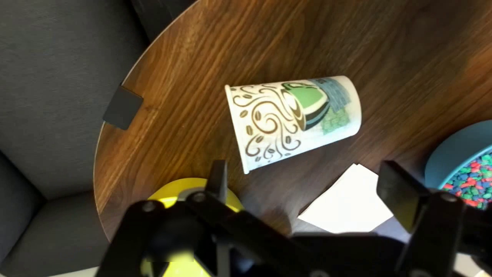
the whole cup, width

roughly 6.0 cm

